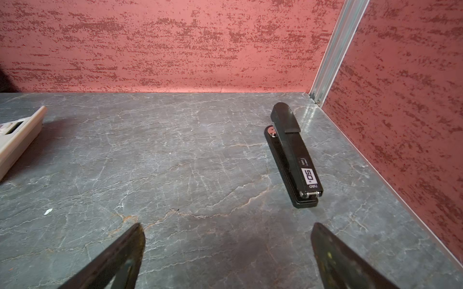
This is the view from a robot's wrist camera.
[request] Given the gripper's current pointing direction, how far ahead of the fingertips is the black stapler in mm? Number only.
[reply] 134
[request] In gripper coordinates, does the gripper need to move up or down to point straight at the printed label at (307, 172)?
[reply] down
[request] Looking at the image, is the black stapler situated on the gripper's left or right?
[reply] right
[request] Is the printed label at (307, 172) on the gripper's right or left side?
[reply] right
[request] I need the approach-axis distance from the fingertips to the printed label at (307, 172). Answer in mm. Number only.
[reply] 102
